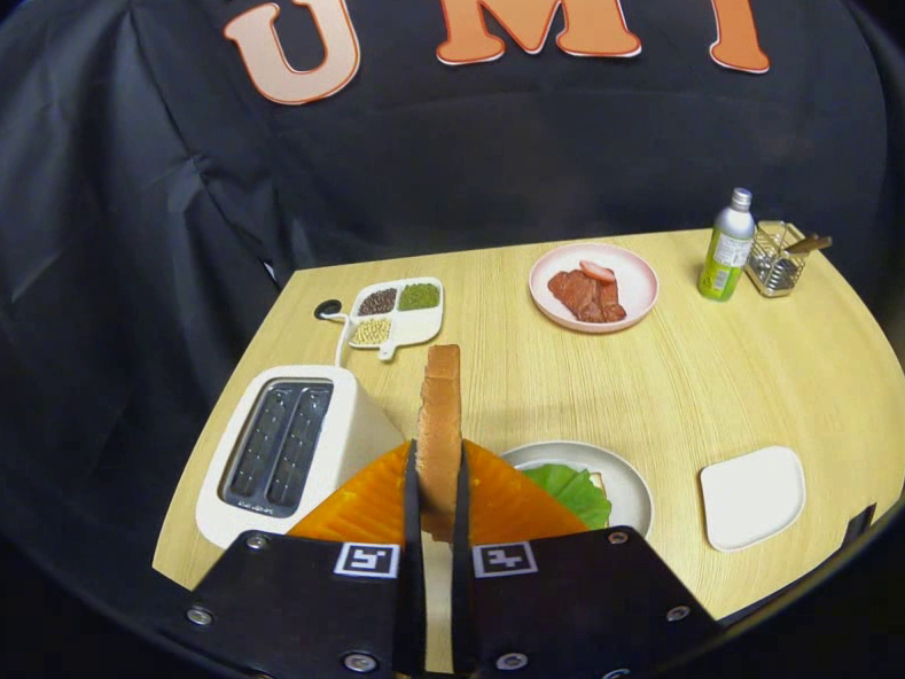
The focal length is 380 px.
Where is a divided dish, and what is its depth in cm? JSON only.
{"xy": [397, 315], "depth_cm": 57.0}
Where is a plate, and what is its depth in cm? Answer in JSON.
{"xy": [630, 477], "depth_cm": 28.5}
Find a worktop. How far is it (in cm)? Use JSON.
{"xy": [727, 380], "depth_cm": 35.8}
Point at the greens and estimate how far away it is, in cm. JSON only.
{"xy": [576, 491], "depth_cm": 28.1}
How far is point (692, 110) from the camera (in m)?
0.493
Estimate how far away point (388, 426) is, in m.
0.329
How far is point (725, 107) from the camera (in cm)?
46.0
